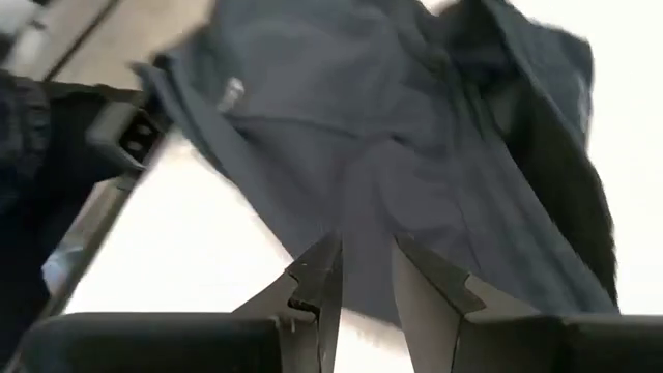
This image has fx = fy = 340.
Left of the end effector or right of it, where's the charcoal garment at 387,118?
For the charcoal garment at 387,118, it's right.

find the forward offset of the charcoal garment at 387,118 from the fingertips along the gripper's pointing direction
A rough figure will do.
I'd say 8 inches.

